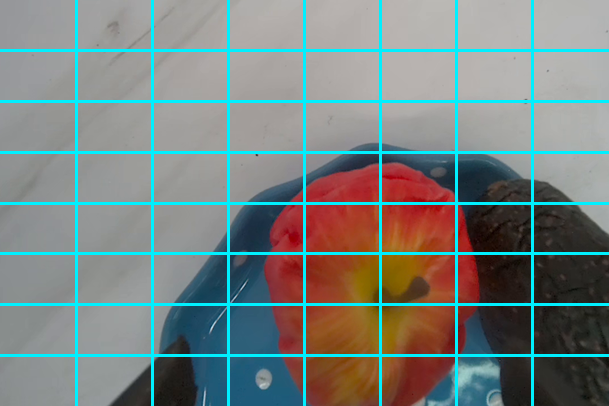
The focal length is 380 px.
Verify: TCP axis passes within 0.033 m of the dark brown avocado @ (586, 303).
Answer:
No.
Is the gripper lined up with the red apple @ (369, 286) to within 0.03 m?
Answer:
Yes.
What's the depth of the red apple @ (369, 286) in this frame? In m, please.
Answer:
Estimated at 0.096 m.
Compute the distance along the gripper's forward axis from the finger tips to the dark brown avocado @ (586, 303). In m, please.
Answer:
The dark brown avocado @ (586, 303) is 0.014 m ahead.
